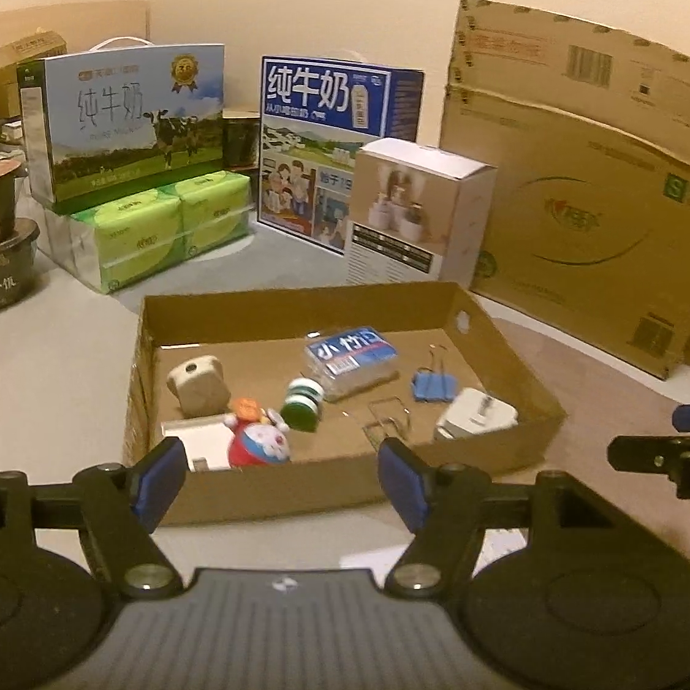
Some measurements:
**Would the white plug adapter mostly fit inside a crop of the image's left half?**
No

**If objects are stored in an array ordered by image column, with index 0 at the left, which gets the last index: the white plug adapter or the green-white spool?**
The white plug adapter

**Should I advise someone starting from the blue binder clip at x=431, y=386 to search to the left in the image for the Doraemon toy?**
Yes

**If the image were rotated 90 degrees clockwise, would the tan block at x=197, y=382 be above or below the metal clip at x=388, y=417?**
Above

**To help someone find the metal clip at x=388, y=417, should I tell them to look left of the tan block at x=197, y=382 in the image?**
No

